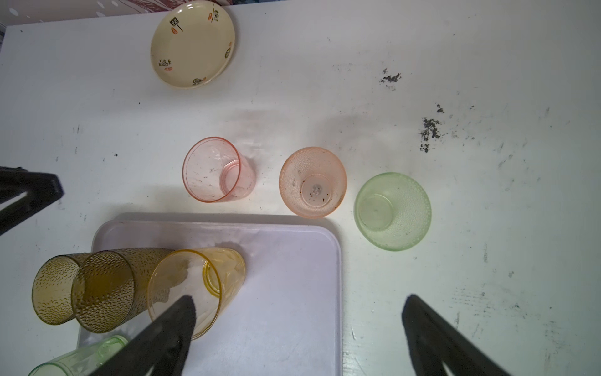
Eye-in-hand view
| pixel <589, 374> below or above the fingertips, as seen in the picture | below |
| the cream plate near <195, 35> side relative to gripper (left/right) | left |
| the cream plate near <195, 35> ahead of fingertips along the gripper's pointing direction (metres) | 0.375 |
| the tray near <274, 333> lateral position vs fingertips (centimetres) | left by 3.4 |
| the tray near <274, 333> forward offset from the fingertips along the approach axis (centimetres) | 10.8 |
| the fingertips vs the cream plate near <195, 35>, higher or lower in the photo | lower |
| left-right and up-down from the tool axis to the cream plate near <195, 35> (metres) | left by 0.185 and up by 0.143 |
